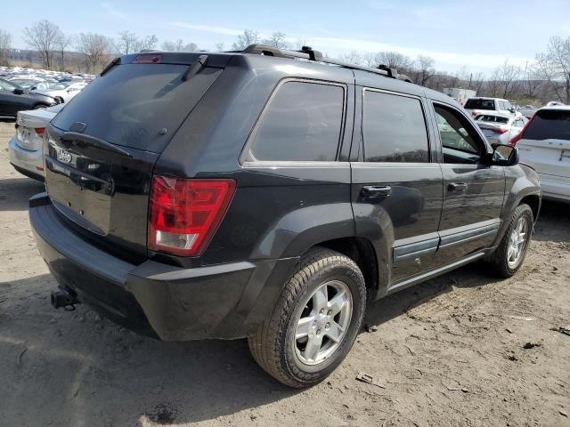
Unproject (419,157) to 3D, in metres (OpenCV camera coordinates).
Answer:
(0.96, -0.40, 3.27)

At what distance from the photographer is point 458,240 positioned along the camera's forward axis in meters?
3.72

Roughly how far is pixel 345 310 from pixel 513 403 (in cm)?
116

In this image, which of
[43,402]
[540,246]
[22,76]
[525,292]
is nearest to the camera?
[43,402]

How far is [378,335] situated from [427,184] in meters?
1.20

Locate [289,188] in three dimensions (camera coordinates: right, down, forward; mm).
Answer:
(25, -132, 2352)

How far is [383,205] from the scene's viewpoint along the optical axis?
288 centimetres

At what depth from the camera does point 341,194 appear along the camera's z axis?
8.54 feet

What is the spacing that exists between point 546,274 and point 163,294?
4.52 metres

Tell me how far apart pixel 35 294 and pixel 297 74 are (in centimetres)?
268

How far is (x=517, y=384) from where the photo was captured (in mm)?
2963

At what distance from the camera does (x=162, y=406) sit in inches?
99.4

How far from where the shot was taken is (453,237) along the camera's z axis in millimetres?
3652

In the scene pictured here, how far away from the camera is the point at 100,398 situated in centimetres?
252

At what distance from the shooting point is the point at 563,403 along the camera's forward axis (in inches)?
111

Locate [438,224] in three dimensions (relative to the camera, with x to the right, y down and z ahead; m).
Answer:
(1.17, 0.08, 3.46)

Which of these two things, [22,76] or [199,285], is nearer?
[199,285]

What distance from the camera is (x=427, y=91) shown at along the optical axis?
3.50 meters

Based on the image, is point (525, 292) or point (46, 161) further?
point (525, 292)

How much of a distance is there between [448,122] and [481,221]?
934mm

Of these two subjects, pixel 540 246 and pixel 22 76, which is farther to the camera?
pixel 22 76

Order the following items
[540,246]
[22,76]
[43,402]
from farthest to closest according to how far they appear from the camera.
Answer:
1. [22,76]
2. [540,246]
3. [43,402]

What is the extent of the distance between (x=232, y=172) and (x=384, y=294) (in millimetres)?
1596
